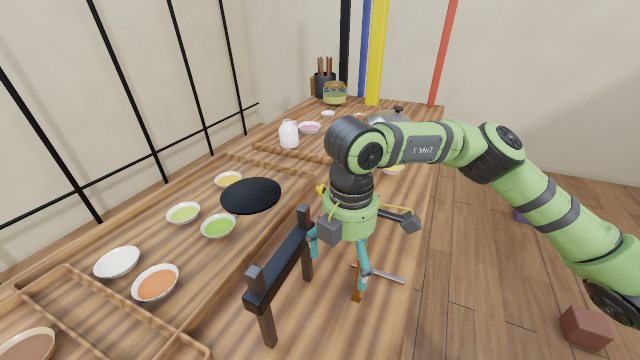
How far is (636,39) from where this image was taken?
6.193ft

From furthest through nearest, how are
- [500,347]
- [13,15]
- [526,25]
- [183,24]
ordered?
1. [183,24]
2. [526,25]
3. [13,15]
4. [500,347]

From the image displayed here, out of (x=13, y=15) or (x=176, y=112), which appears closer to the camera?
(x=13, y=15)

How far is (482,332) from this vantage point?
1321 millimetres

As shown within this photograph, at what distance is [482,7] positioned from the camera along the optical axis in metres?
2.146

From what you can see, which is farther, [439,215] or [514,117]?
[514,117]

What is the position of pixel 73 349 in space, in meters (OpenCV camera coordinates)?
(-0.544, 0.374, 0.566)

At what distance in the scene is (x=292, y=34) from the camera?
2928mm

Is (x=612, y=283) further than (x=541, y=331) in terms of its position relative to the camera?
No

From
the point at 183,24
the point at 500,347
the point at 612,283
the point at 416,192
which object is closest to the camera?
the point at 612,283

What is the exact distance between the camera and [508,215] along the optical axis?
204.7 cm

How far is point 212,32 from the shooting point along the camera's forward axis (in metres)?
2.727

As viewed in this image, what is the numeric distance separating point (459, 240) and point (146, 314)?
74.02 inches

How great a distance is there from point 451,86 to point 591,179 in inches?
62.39

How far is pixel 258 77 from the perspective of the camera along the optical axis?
3413 mm

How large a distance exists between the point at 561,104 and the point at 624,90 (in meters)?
0.375

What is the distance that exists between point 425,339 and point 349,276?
0.914 m

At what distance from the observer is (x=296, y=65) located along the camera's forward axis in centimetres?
310.1

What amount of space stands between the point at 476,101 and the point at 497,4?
2.590 ft

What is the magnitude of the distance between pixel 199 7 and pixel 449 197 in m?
2.988

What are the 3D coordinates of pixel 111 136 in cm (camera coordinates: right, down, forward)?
(-169.1, -35.3, 208.0)

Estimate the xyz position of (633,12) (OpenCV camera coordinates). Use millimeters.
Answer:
(2237, -1195, 1829)

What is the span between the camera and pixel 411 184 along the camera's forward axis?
1.077 metres
